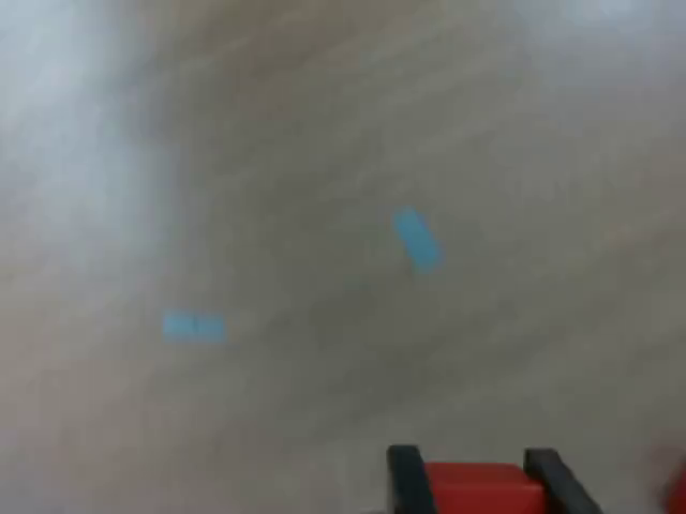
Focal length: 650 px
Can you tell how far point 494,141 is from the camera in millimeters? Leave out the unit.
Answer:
245
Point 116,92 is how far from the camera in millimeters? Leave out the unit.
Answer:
241
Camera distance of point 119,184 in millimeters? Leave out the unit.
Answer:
245
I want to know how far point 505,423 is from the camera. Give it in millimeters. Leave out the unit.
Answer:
257
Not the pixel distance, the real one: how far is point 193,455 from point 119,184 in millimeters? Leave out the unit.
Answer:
108
